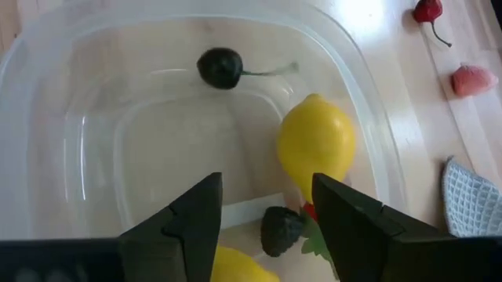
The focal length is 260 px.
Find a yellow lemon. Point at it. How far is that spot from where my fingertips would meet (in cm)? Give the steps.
Where the fingertips would meet: at (273, 184), depth ≈ 10.9 cm
Yellow lemon: at (316, 141), depth ≈ 13.7 cm
Forward = object depth - fingertip depth = 13.7 - 10.9 = 2.8 cm
Right of the fingertips ≈ 2.6 cm
Down from the fingertips ≈ -1.8 cm
Straight-line distance = √(forward² + right² + down²) = √(2.8² + 2.6² + (-1.8)²) = 4.2 cm
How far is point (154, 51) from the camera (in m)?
0.156
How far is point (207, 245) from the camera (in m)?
0.081
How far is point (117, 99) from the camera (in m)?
0.143
